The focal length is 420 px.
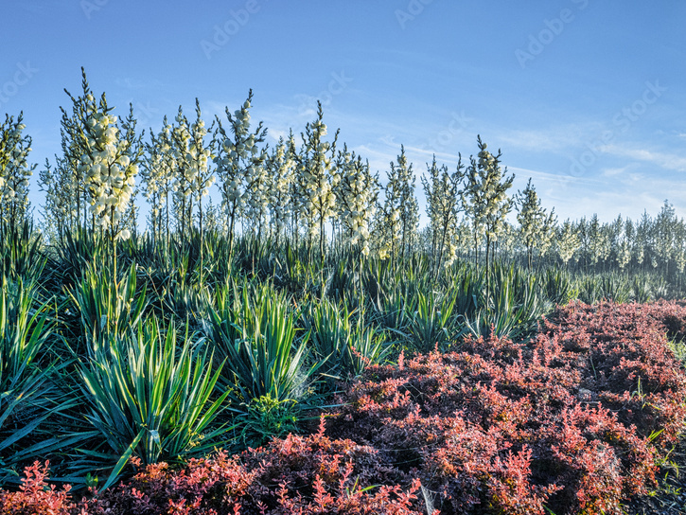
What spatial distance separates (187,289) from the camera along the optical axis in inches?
219

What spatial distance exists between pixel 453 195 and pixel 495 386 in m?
7.43

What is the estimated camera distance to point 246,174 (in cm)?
699

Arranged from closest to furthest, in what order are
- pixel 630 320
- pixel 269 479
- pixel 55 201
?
pixel 269 479
pixel 630 320
pixel 55 201

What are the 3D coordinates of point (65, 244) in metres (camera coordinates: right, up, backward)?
(-4.64, 0.21, -7.14)

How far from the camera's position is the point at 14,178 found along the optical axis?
30.3 ft

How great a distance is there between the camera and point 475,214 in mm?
9969

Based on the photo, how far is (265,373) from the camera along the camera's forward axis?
364 centimetres

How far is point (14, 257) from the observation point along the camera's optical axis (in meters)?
6.08

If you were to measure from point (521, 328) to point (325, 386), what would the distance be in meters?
4.29

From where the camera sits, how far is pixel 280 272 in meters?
7.88

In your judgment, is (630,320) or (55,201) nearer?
(630,320)

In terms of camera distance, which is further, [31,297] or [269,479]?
[31,297]

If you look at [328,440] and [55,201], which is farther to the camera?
[55,201]

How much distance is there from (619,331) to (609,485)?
4.79m

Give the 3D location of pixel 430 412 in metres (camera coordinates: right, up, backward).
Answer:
(0.75, -1.31, -3.53)

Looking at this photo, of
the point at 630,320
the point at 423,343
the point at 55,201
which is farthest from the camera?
the point at 55,201

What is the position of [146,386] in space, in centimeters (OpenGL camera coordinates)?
(-129, -85, -278)

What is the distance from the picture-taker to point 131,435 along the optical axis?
2766mm

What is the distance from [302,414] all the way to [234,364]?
2.60 ft

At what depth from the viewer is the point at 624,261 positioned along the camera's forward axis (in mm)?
29948

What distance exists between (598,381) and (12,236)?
811 cm

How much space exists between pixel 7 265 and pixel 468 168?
339 inches
